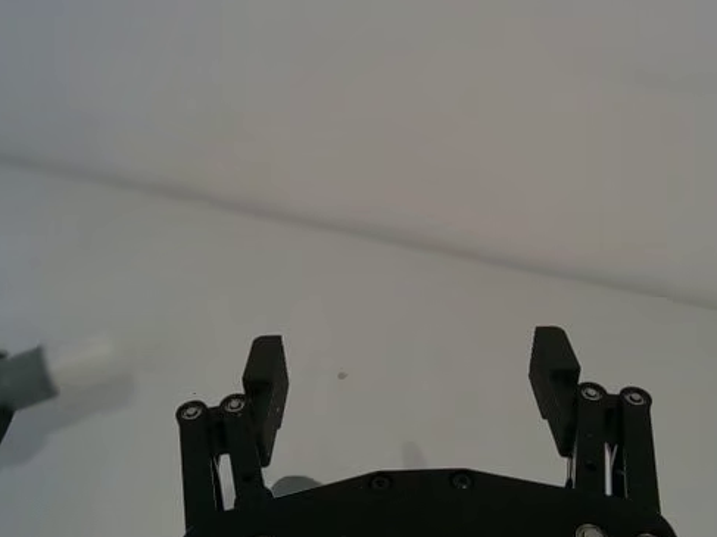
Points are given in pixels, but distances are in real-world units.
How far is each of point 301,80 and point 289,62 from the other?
1.5 centimetres

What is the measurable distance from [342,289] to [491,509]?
320 millimetres

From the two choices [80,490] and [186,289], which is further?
[186,289]

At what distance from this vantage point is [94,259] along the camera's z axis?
1.439ft

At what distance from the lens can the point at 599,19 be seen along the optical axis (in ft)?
1.155

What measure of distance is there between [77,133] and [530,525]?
0.538m

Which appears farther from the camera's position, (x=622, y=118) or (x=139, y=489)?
(x=622, y=118)

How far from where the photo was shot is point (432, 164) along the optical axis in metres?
0.441

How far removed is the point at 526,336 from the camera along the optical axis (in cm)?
38.9

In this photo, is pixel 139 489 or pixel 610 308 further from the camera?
pixel 610 308

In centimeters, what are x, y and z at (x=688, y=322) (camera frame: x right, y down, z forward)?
(23.9, 4.0, 40.6)

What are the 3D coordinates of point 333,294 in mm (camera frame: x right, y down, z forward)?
(-18, 19, 417)

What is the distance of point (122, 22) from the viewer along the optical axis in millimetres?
459

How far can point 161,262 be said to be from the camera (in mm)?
440

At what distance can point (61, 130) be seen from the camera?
20.92 inches

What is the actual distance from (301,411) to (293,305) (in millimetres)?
95

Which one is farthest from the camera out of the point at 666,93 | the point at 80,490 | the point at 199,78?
the point at 199,78

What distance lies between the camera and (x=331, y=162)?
0.468 meters

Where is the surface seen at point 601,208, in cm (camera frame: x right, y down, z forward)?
(17.8, -4.4, 41.5)

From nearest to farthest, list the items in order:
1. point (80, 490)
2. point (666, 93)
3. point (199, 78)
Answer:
1. point (80, 490)
2. point (666, 93)
3. point (199, 78)

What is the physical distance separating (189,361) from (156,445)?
0.063 m

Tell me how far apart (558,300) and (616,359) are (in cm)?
6.5

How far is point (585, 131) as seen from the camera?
1.281ft
